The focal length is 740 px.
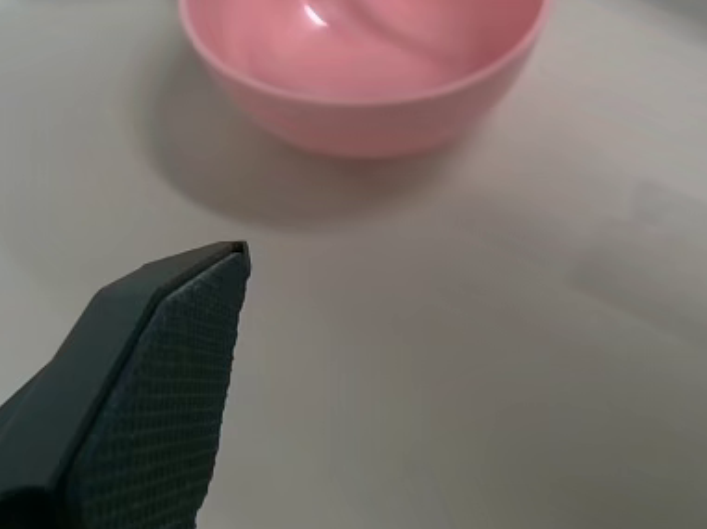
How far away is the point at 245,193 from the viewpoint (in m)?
0.26

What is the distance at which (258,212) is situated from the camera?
25.7 centimetres

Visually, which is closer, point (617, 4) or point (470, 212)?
point (470, 212)

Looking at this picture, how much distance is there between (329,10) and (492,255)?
0.14 metres

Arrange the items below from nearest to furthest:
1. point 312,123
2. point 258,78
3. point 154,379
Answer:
1. point 154,379
2. point 312,123
3. point 258,78

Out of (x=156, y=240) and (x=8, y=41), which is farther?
(x=8, y=41)

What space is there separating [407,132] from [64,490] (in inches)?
7.61

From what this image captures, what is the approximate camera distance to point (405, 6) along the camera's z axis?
30.5 centimetres

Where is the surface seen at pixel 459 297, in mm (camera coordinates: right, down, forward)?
(34, 11, 233)

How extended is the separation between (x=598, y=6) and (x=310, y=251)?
17.9cm

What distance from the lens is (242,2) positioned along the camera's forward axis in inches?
11.59

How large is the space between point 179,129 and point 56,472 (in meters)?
0.23

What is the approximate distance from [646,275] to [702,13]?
0.498 feet

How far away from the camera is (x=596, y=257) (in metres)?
0.24

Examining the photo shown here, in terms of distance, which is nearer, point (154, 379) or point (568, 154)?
point (154, 379)

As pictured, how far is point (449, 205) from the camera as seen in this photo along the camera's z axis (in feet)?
0.83

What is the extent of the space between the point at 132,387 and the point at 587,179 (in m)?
0.22

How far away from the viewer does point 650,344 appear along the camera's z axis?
21.9 centimetres

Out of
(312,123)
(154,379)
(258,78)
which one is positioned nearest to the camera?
(154,379)

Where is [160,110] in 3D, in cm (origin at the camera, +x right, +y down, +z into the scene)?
(-7.4, -6.0, 28.8)

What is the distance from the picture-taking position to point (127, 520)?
0.07m

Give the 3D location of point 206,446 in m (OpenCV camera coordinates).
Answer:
(-0.016, 0.020, 0.087)

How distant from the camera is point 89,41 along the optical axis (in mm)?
316
